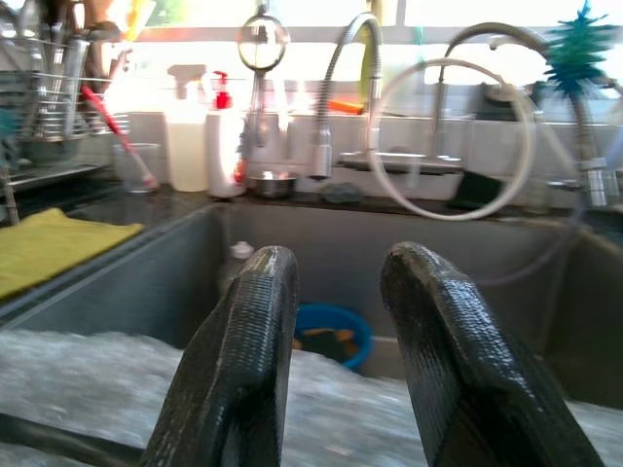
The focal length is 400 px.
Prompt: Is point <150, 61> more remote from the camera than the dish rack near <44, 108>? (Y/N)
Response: Y

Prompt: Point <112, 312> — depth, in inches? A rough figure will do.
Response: 15 inches

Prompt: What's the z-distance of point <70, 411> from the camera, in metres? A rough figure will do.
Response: 0.17 metres

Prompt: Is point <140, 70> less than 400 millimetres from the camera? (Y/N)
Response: N

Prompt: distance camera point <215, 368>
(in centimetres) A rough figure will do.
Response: 6 centimetres

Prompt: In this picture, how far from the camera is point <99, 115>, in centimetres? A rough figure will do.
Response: 60 centimetres

